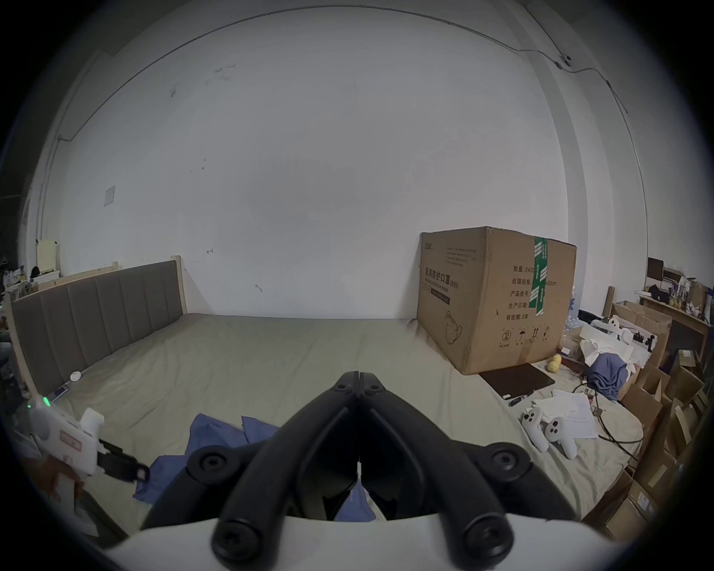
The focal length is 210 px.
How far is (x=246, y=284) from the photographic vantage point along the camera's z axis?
1.147m

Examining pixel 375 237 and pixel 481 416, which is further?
pixel 375 237

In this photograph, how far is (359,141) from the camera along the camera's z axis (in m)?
1.016

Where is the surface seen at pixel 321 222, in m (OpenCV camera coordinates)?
(-0.190, -0.345, 1.103)

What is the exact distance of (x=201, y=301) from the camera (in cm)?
115.1

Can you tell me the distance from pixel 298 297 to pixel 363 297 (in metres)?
0.367

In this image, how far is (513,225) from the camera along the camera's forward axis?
3.696 ft

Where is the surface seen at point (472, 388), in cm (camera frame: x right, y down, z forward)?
(36.4, 32.2, 55.3)

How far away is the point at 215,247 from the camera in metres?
1.093

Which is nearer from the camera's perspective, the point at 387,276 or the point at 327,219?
the point at 327,219

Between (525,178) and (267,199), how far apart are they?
5.632ft

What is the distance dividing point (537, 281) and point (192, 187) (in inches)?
73.53

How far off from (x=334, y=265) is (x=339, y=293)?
15.5cm

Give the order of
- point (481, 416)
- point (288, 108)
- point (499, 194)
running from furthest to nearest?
point (499, 194)
point (288, 108)
point (481, 416)

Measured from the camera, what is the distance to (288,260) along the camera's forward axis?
113.4 cm

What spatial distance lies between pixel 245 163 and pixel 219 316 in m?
0.941

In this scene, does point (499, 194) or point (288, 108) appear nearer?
point (288, 108)

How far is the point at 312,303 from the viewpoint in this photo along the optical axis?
46.72 inches

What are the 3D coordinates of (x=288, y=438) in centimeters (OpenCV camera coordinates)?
(-2.3, 5.1, 5.6)

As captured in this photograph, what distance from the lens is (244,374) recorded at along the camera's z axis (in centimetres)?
59.9

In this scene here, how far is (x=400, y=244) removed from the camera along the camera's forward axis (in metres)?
1.145

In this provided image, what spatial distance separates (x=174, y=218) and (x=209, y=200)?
327 mm

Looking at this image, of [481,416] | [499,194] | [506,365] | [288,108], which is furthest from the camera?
[499,194]
